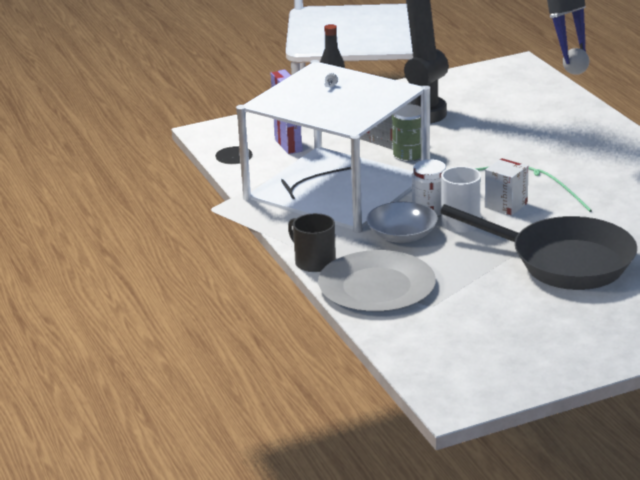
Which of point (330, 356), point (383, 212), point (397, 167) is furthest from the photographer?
point (330, 356)

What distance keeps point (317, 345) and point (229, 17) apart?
98.91 inches

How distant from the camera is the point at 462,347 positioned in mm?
2924

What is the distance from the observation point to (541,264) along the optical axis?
10.381 feet

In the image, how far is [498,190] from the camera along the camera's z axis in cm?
334.3

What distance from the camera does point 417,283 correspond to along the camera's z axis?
3.109 m

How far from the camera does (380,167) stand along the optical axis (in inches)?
139.69

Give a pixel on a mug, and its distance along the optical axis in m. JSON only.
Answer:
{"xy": [313, 241], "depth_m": 3.144}

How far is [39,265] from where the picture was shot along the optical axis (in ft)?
15.982

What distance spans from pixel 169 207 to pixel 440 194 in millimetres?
1981

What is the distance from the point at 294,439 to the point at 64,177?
170.7 centimetres

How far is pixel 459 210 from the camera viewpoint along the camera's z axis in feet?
10.616

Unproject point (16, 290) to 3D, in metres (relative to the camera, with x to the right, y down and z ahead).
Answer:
(-0.903, 0.150, 4.747)

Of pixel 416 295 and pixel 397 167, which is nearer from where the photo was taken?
pixel 416 295

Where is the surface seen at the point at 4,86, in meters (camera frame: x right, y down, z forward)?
(-1.199, -0.583, 6.065)

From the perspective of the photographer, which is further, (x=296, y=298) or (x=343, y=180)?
(x=296, y=298)

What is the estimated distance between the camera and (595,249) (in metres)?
3.207

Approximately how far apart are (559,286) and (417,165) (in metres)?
0.436
